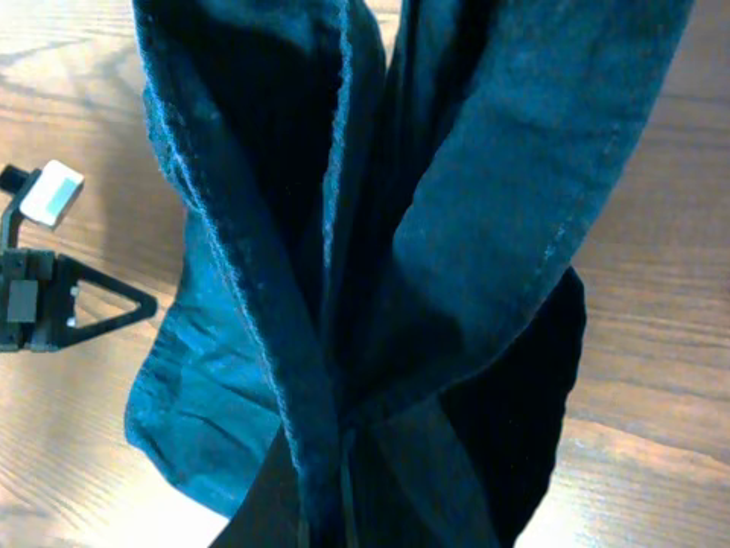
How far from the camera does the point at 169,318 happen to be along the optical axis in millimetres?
412

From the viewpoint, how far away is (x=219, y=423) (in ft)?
1.229

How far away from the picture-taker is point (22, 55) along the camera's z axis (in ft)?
1.740

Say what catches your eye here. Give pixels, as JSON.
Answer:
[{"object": "cloth", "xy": [297, 229]}]

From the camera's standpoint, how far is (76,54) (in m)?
0.501

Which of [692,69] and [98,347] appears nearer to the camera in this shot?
[692,69]

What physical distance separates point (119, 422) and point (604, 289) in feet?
1.298

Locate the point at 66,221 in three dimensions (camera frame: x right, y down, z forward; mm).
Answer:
(-301, -53, 471)

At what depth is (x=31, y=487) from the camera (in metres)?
0.439

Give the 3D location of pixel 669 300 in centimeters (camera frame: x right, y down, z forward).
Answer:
(17.8, 1.6, 30.3)

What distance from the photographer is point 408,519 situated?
6.1 centimetres

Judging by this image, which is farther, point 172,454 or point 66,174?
point 172,454

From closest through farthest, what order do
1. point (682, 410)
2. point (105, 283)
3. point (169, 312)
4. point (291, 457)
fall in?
point (291, 457)
point (682, 410)
point (105, 283)
point (169, 312)

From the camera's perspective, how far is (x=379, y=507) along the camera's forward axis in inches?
2.48

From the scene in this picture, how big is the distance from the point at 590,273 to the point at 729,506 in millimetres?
142

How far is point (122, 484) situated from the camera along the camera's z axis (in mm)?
406

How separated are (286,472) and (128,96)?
1.632ft

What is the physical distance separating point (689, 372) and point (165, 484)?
1.251 feet
